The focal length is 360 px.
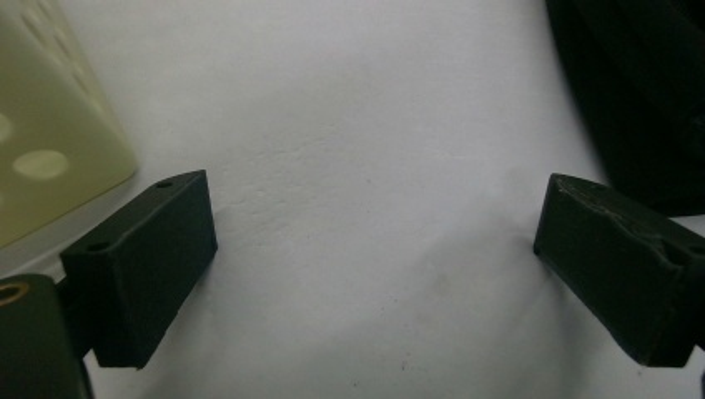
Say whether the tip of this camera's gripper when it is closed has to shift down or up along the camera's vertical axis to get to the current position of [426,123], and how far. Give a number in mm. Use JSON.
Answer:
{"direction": "up", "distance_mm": 20}

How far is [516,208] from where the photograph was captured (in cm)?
10.4

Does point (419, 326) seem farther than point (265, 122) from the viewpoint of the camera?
No

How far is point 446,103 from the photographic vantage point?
0.120 metres

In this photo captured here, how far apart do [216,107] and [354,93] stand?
0.045 meters

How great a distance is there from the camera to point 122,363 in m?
0.063

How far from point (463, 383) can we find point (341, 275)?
0.127 ft

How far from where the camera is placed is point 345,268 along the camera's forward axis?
0.095m

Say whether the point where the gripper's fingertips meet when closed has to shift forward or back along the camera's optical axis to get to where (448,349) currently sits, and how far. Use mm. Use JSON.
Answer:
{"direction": "back", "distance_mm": 20}

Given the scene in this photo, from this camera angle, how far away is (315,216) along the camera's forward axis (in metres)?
0.101

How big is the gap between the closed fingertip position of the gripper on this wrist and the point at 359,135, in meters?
0.017

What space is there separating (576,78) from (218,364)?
0.143 m

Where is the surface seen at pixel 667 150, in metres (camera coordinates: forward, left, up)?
(0.104, -0.091, 0.014)

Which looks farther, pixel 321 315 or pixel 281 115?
pixel 281 115

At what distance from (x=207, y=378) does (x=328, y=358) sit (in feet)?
0.094

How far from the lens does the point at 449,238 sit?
0.100 m

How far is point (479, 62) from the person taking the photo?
0.421ft

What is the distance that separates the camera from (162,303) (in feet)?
0.225

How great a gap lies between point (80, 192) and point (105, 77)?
0.154ft

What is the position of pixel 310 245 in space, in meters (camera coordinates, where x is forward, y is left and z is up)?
(0.098, 0.012, -0.012)

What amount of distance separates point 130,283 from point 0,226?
0.059m

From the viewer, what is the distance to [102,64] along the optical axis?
0.122m

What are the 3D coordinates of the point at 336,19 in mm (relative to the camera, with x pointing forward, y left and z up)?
(135, 6, 68)

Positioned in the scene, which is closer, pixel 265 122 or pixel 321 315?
pixel 321 315

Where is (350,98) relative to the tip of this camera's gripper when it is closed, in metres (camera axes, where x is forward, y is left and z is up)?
(0.011, 0.006, 0.029)
